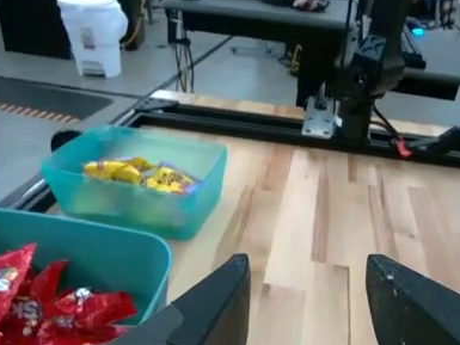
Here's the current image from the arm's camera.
Q: What's the spacing between the jaw tips and the teal bin located at <112, 203>?
A: about 365mm
